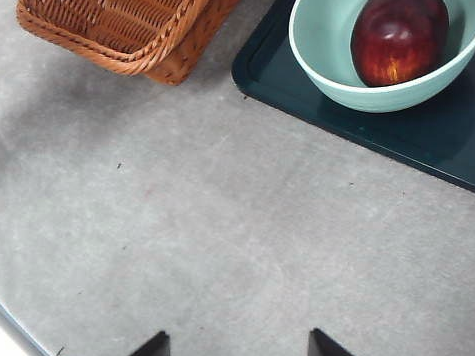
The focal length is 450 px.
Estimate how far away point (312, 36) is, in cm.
31.4
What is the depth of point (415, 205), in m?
0.290
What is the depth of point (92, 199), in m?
0.383
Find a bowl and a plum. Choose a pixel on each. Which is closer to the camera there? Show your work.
Bowl: pixel (329, 48), depth: about 32.5 cm
Plum: pixel (398, 38), depth: about 27.1 cm
Comparison: 27.1 < 32.5
Answer: plum
